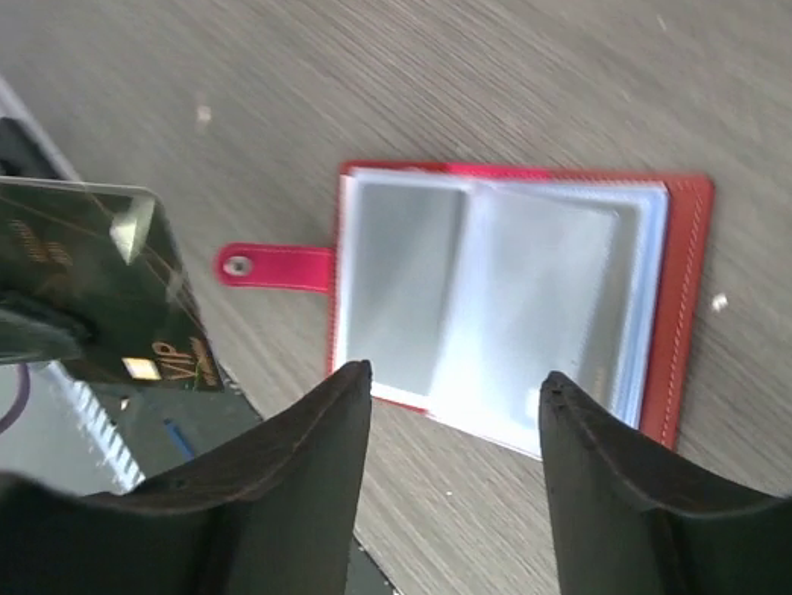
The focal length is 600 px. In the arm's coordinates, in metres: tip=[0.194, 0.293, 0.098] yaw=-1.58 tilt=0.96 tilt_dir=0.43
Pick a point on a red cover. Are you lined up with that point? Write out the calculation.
Red cover: pixel (281, 266)
Where the gripper would land if lowered vertically: (565, 351)
Gap right in the image ≈ -0.134 m
Gap up in the image ≈ 0.032 m
Image right, in the arm's axes = (cos(yaw), sin(yaw)) = (cos(-1.58), sin(-1.58)) = (-0.009, -1.000)
Image up, in the arm's axes = (-sin(yaw), cos(yaw)) = (1.000, -0.009)
Move = gap right · image right + gap up · image up = -0.134 · (-0.009, -1.000) + 0.032 · (1.000, -0.009) = (0.033, 0.134) m
Goal = tip + move = (0.194, 0.293) + (0.033, 0.134) = (0.227, 0.427) m
Length of the move = √(0.033² + 0.134²) = 0.138 m
Lined up (within 0.02 m)? 0.138 ≥ 0.02, so no
